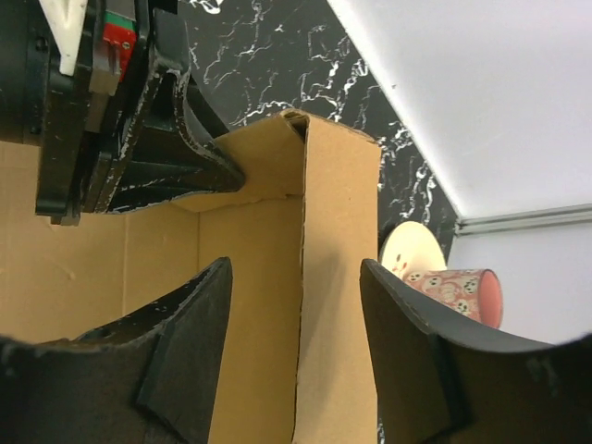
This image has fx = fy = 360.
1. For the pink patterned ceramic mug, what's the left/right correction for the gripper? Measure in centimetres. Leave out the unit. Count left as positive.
-22.5
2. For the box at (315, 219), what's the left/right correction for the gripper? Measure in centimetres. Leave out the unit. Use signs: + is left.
-0.9
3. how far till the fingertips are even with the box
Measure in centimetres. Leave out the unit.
1.8
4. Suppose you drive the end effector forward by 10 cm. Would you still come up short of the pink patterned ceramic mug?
yes
